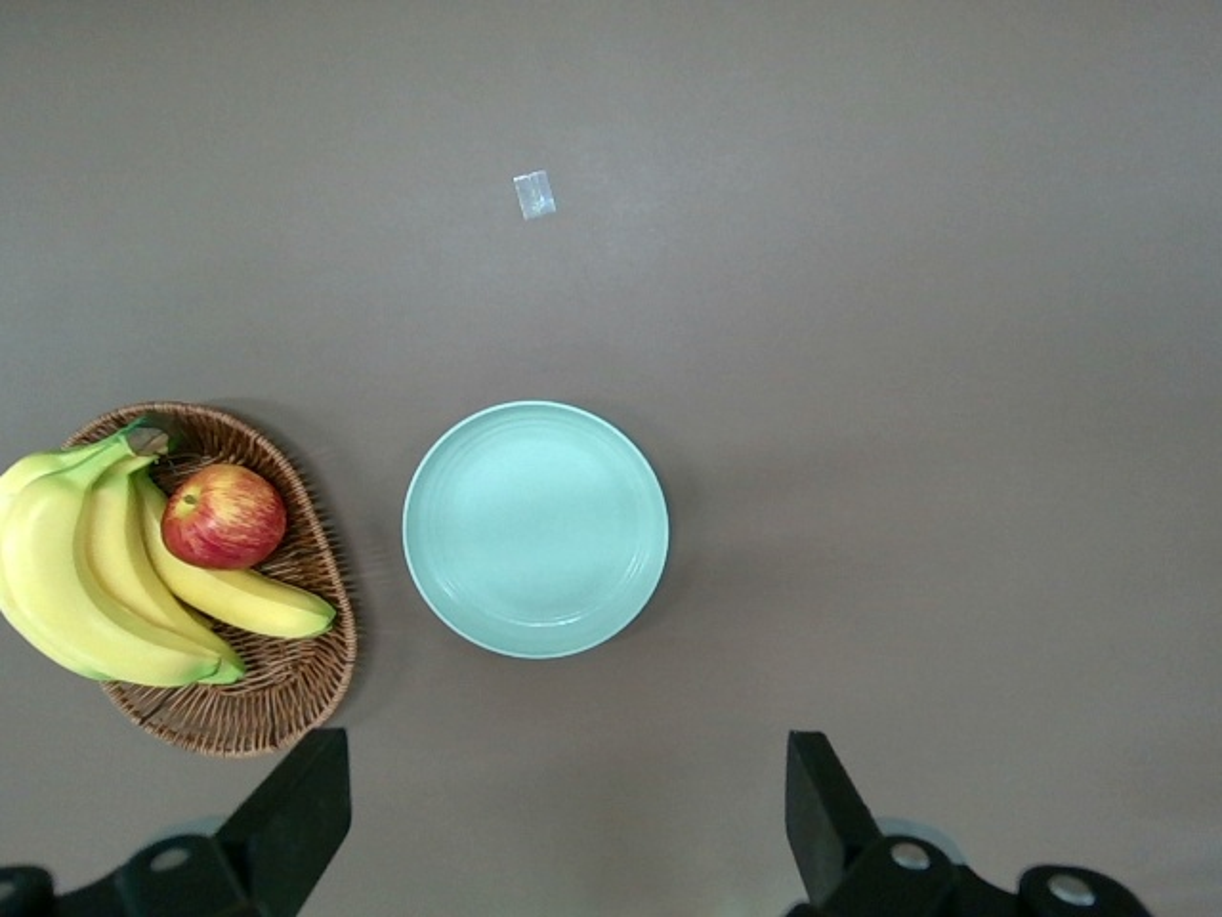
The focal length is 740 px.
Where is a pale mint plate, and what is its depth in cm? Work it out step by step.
Location: (537, 530)
Edges: (403, 530), (667, 530)
Span in pixels = 667 − 403 = 264 px
Real span ≈ 19.7 cm
Distance = focal length × real span ÷ span in pixels = 740 × 19.7 ÷ 264 = 55.2 cm
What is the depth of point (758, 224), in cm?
53.4
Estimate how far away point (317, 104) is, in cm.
51.7
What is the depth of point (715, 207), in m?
0.532
